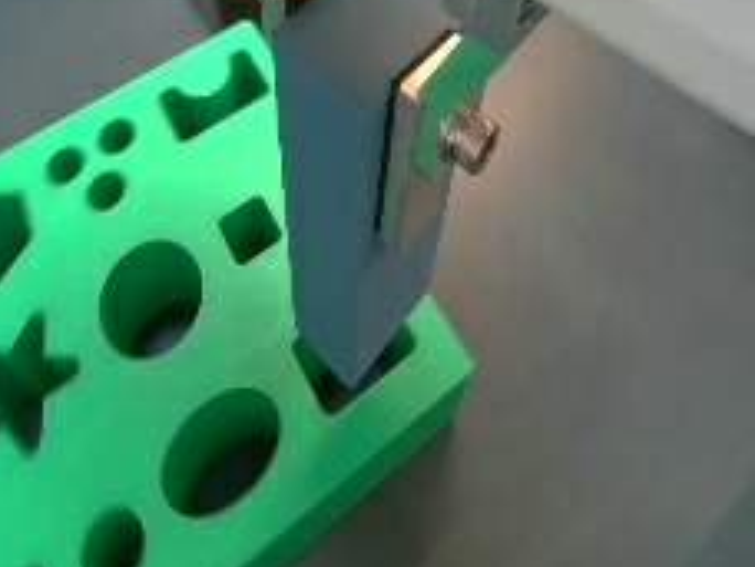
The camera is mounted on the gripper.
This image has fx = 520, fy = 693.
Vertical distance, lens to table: 27.5 centimeters.
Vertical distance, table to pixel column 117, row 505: 4.9 centimeters.
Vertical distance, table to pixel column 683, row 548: 0.0 centimeters.
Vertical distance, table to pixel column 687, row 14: 23.7 centimeters.
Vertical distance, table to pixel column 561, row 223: 0.0 centimeters.
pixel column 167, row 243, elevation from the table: 4.8 centimeters.
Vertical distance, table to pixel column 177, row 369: 5.0 centimeters.
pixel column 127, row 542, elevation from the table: 2.0 centimeters.
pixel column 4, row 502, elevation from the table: 4.9 centimeters.
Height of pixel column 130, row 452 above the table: 5.0 centimeters.
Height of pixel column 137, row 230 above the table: 5.0 centimeters.
